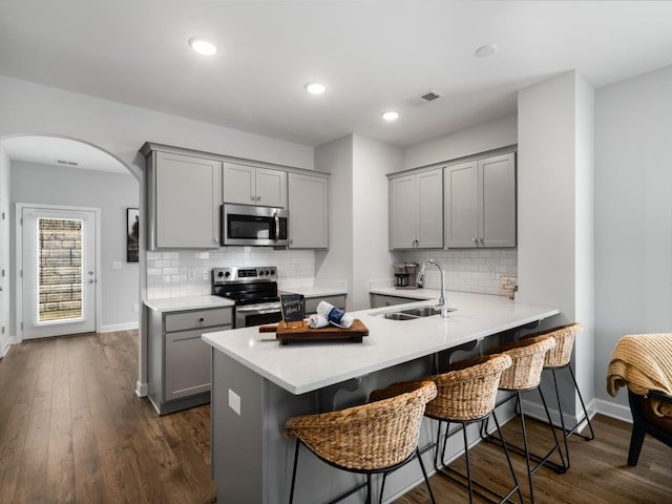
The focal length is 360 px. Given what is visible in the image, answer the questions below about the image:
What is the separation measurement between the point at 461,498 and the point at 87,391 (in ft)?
11.5

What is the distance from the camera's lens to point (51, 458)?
7.92 feet

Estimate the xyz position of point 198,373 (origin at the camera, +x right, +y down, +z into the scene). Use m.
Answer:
(-1.20, 1.07, 3.18)

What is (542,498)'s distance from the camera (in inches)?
79.2

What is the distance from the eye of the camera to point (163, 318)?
9.82ft

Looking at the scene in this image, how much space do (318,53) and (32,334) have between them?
242 inches

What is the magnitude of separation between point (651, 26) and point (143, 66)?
3.38m

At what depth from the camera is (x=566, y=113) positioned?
2.81m

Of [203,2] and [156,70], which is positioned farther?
[156,70]

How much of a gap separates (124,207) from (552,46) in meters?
6.47

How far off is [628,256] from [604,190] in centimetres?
57

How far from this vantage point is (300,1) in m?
2.00

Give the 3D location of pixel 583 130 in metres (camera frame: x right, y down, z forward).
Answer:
(1.96, -0.96, 2.88)

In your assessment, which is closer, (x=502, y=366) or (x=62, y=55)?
(x=502, y=366)

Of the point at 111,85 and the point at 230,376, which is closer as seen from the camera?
the point at 230,376

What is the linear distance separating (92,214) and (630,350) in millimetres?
7088

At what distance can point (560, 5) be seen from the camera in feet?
6.64

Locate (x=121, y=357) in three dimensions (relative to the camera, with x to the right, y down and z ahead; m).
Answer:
(-2.79, 1.37, 4.71)

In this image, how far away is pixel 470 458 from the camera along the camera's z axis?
7.85 ft

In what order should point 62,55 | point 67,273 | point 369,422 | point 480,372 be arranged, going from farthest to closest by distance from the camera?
point 67,273 > point 62,55 > point 480,372 > point 369,422

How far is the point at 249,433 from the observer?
1.62 m

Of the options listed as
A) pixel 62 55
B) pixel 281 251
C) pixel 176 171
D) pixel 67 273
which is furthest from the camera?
pixel 67 273

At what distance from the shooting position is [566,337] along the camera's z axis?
230cm
